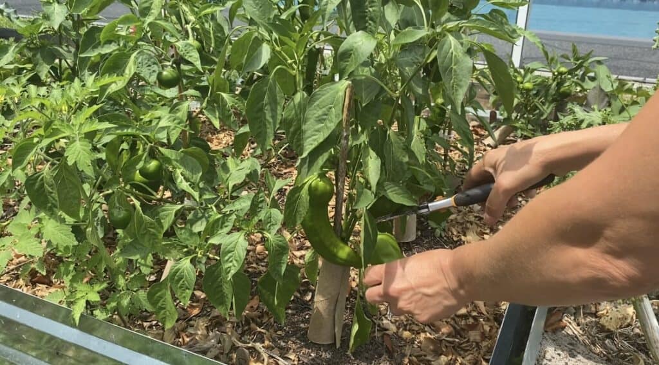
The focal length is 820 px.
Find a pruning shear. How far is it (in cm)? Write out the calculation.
Pixel: (460, 199)
Edge pixels: (376, 219), (555, 177)
Apparent span = √((555 − 376)² + (219 − 177)²) = 184 px
Actual span ≈ 21.9 cm
Depth = focal length × actual span ÷ apparent span = 820 × 21.9 ÷ 184 = 97.6 cm
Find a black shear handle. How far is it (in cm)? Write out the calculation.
Pixel: (486, 190)
Edge pixels: (454, 200), (555, 177)
Apparent span = √((555 − 454)² + (200 − 177)²) = 104 px
Actual span ≈ 12.3 cm
Depth = focal length × actual span ÷ apparent span = 820 × 12.3 ÷ 104 = 97.0 cm
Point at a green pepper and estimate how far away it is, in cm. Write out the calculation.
Pixel: (324, 227)
Edge pixels: (310, 181), (339, 264)
Apparent span = √((339 − 310)² + (264 − 181)²) = 88 px
Actual span ≈ 10.7 cm
Depth = focal length × actual span ÷ apparent span = 820 × 10.7 ÷ 88 = 99.7 cm
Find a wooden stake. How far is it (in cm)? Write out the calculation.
Pixel: (331, 271)
Edge pixels: (325, 342), (351, 84)
Apparent span = √((351 − 325)² + (342 − 84)²) = 259 px
Actual span ≈ 35.2 cm
Depth = focal length × actual span ÷ apparent span = 820 × 35.2 ÷ 259 = 111.4 cm
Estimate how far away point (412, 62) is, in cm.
85.7
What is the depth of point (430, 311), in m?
0.87
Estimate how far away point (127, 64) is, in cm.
103.3
